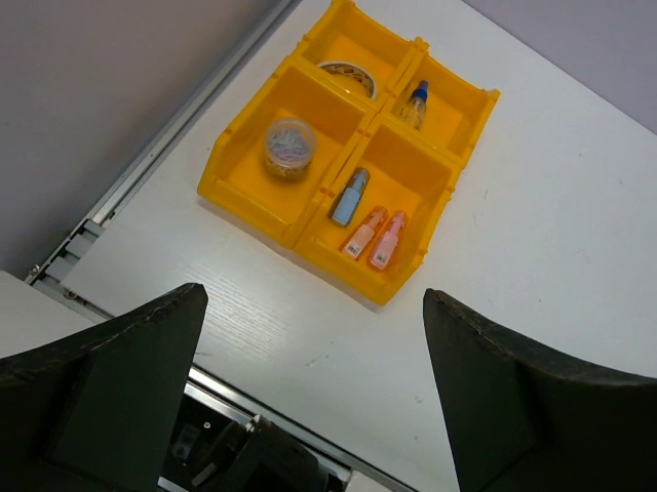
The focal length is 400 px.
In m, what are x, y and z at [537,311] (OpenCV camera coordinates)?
(0.276, 0.081, 0.530)

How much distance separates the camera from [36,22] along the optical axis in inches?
10.74

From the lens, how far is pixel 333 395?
0.433 m

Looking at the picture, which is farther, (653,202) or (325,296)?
(653,202)

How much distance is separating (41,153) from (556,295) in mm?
610

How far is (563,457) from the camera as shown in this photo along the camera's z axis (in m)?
0.064

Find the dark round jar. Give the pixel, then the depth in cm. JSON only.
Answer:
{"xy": [288, 147], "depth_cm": 44.9}

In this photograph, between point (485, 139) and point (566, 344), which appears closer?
point (566, 344)

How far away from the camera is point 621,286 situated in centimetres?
58.0

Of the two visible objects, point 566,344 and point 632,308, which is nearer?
point 566,344

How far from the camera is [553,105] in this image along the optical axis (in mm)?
655

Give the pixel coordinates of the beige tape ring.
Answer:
(347, 74)

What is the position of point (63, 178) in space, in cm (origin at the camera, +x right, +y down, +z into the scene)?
(-25.5, -6.8, 38.4)

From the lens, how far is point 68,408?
0.240ft

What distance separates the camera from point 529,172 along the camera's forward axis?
0.598 metres

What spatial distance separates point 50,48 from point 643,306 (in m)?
0.757

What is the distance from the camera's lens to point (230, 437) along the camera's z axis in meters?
0.284

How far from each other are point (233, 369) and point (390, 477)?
0.203m

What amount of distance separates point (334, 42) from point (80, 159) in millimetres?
362
